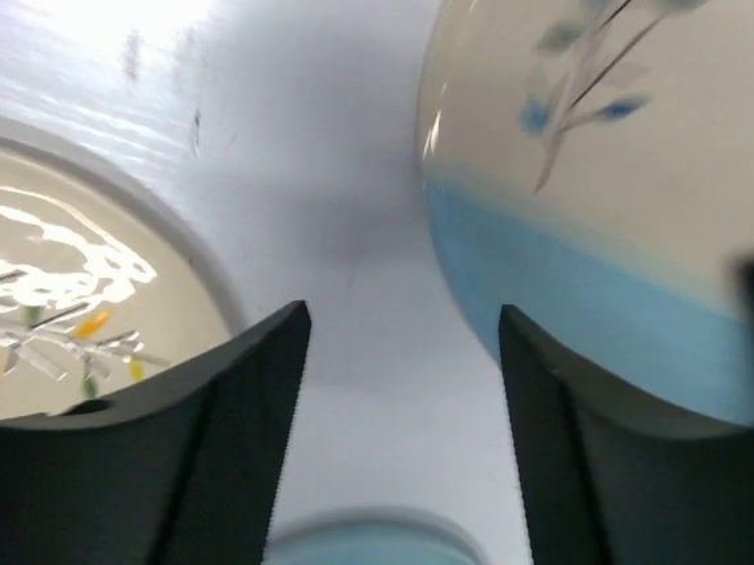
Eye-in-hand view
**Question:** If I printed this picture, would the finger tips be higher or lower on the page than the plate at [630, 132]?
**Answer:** lower

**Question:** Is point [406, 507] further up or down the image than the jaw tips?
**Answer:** down

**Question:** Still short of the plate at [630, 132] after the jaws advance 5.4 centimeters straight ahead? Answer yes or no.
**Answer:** yes

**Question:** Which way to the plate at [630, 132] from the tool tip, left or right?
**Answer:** right

